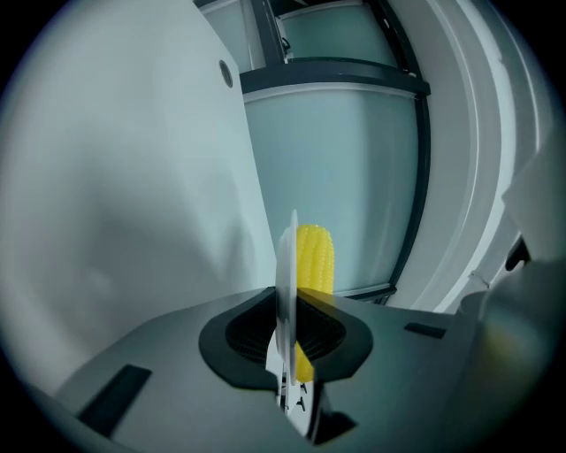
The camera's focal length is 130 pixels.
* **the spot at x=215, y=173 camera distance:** 160 millimeters.
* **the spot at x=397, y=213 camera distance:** 751 millimeters.
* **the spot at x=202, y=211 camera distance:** 134 millimeters.
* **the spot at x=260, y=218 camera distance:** 343 millimeters.
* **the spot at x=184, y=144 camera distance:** 103 millimeters.
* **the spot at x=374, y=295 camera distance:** 996 millimeters.
